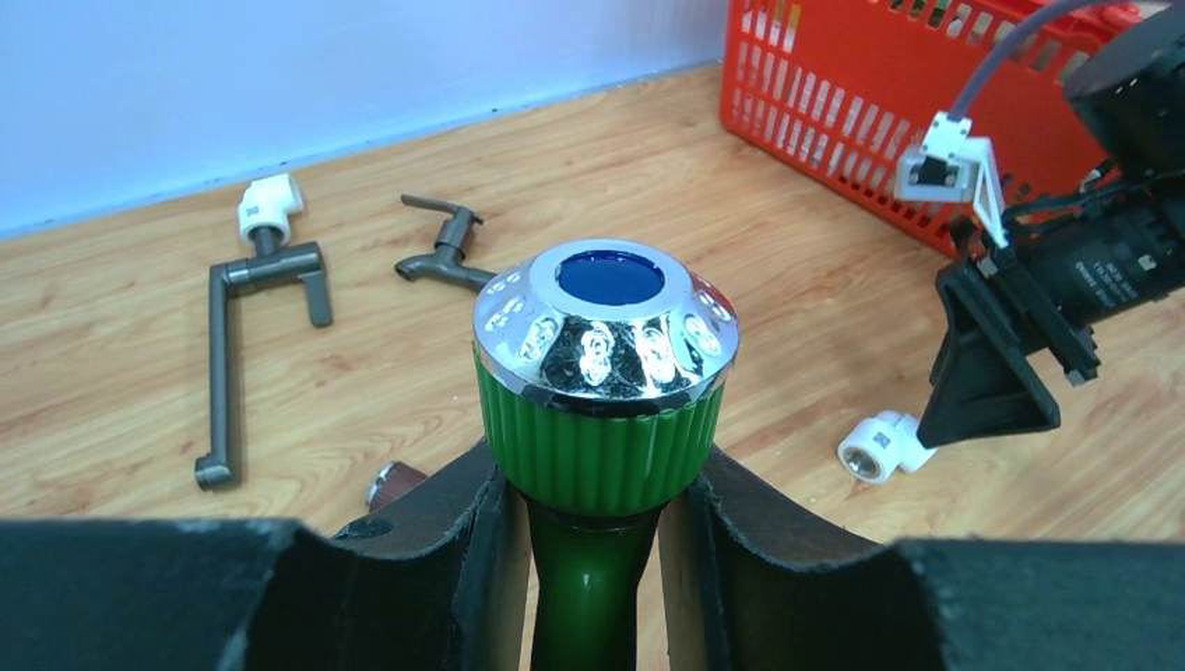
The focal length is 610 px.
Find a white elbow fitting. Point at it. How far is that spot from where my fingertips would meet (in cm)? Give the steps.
Where the fingertips would meet: pixel (597, 412), depth ≈ 14.9 cm
White elbow fitting: pixel (882, 448), depth ≈ 41.2 cm
Forward = object depth - fingertip depth = 41.2 - 14.9 = 26.3 cm
Right of the fingertips ≈ 19.3 cm
Down from the fingertips ≈ 5.6 cm
Total distance = sqrt(forward^2 + right^2 + down^2) = sqrt(26.3^2 + 19.3^2 + 5.6^2) = 33.1 cm
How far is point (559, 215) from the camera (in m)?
0.571
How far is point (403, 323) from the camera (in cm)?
49.1
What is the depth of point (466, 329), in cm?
49.1
